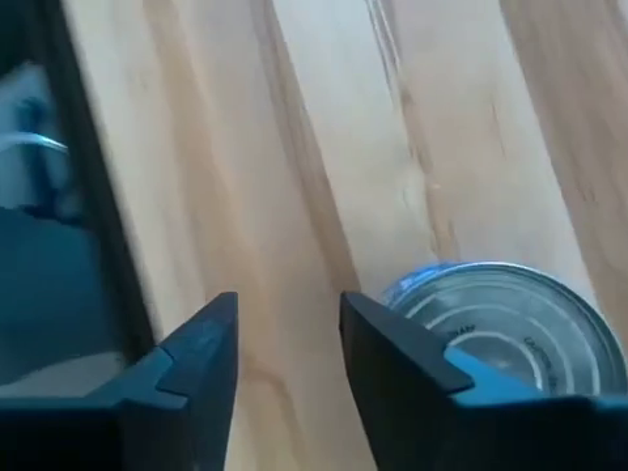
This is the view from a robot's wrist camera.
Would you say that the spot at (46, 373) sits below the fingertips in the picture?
yes
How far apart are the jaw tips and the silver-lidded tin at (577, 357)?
10.4 centimetres
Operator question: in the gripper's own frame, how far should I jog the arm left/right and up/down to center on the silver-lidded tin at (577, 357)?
9.6 centimetres right, 3.2 centimetres down
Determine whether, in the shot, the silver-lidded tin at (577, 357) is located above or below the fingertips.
below
